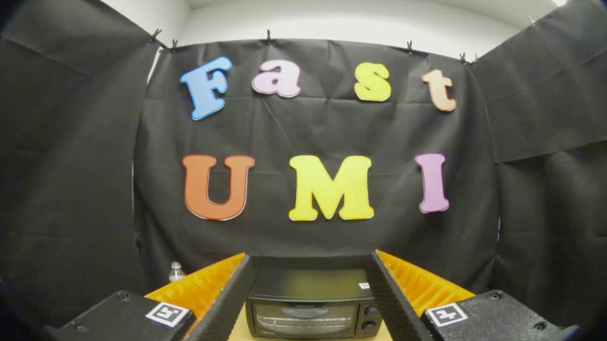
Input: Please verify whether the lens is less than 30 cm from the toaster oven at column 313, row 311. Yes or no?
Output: no
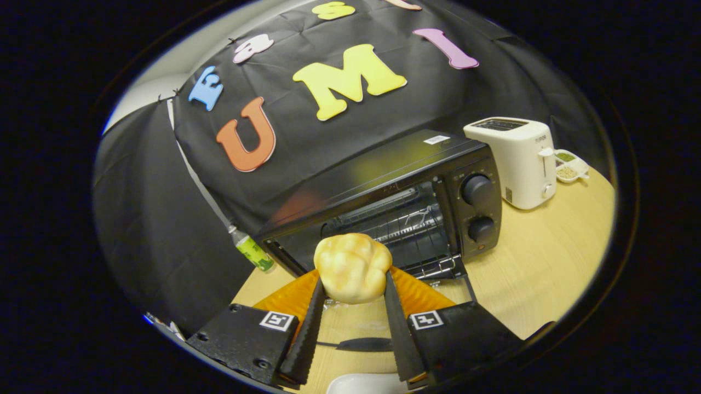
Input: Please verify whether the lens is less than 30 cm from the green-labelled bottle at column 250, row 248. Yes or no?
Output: no
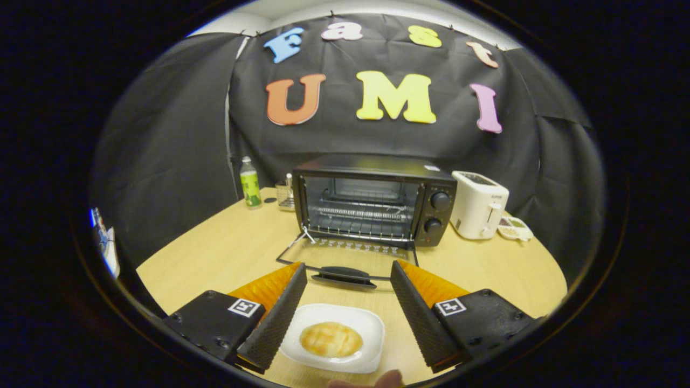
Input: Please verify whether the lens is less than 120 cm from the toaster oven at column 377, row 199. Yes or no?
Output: yes
